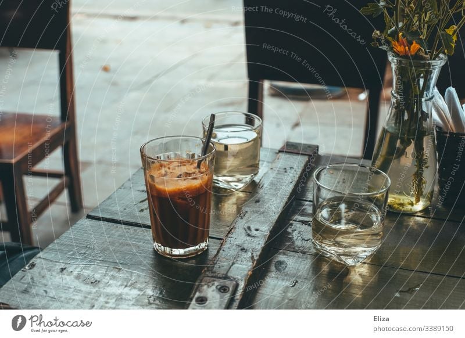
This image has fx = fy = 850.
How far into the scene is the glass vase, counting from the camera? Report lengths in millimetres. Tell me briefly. 919 mm, roughly.
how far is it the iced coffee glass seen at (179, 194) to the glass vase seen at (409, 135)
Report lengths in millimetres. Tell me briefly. Around 263 mm, point to point.
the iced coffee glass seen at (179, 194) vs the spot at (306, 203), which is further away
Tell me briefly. Farther: the spot at (306, 203)
